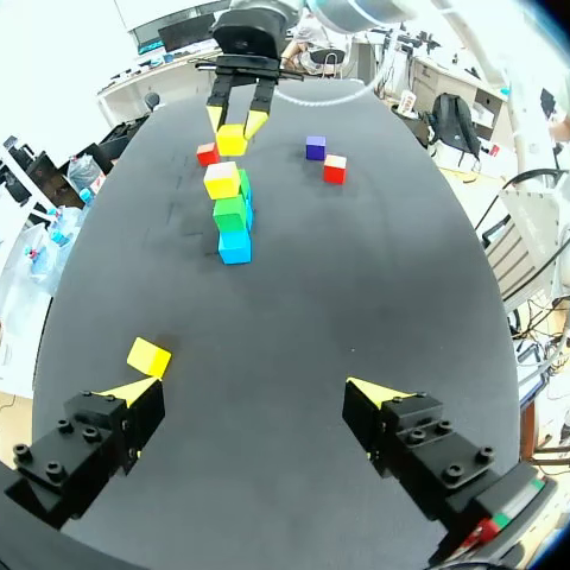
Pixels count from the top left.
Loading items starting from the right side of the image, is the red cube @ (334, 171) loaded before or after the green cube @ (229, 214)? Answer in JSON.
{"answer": "before"}
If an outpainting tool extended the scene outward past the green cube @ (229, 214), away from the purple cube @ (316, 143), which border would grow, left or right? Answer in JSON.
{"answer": "left"}
